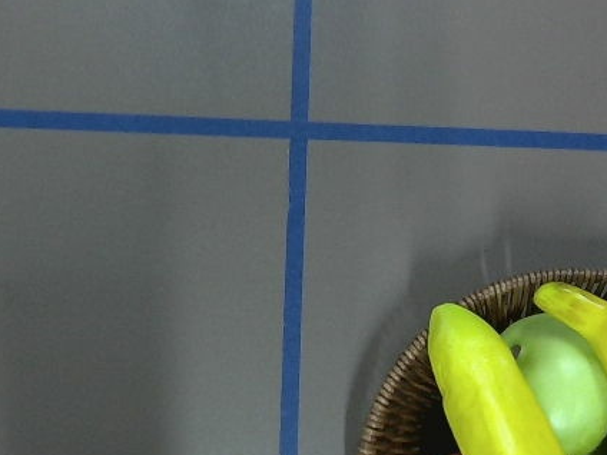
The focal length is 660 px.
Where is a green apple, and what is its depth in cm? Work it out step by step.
Position in the image: (564, 375)
Edge pixels: (533, 315), (600, 443)
Size in the image = √((600 − 533)² + (443 − 315)²) = 144 px
True size ≈ 6.6 cm
Distance = focal length × true size ÷ size in the image = 660 × 6.6 ÷ 144 = 30.2 cm
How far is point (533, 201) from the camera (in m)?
0.38
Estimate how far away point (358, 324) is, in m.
0.37
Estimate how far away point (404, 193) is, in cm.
37.9
